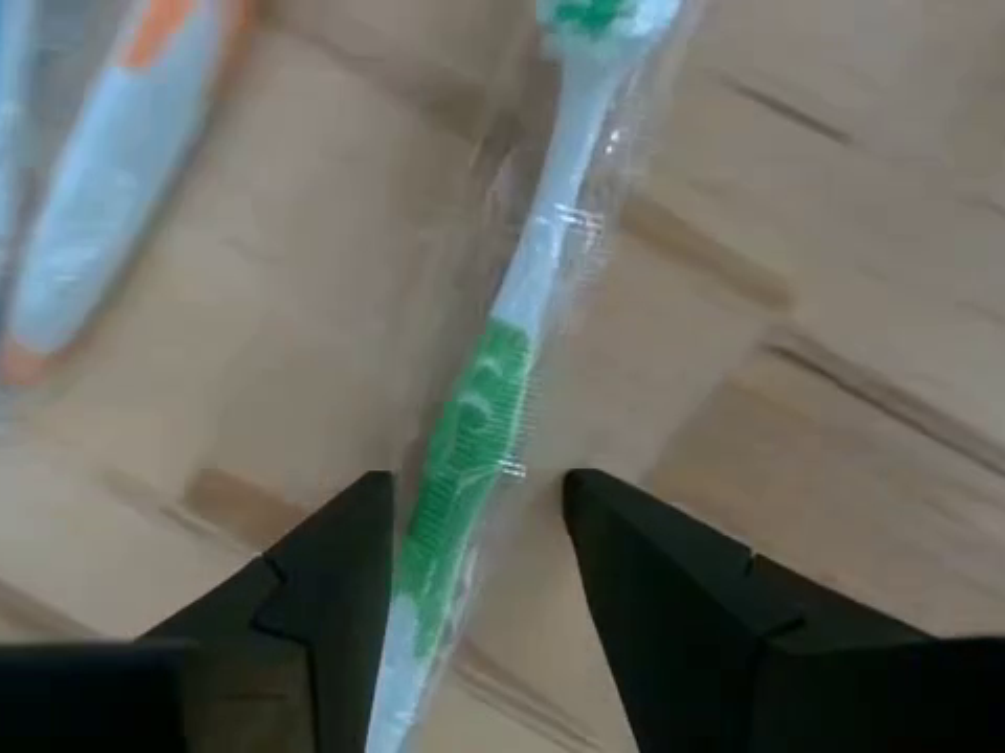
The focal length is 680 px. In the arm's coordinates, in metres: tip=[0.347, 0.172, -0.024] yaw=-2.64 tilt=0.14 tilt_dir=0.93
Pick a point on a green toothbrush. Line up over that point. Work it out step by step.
Green toothbrush: pixel (470, 438)
Going straight down, the gripper lands at: (498, 491)
Error right in the picture ≈ -0.005 m
Error up in the picture ≈ 0.019 m
Picture right, in the arm's axes = (cos(yaw), sin(yaw)) = (cos(-2.64), sin(-2.64)) = (-0.877, -0.481)
Picture up, in the arm's axes = (-sin(yaw), cos(yaw)) = (0.481, -0.877)
Move = error right · picture right + error up · picture up = -0.005 · (-0.877, -0.481) + 0.019 · (0.481, -0.877) = (0.014, -0.014) m
New position = tip + move = (0.347, 0.172) + (0.014, -0.014) = (0.361, 0.158) m
Length of the move = √(0.014² + (-0.014)²) = 0.01980 m
Lined up already (within 0.02 m)? 0.01980 < 0.02, so yes
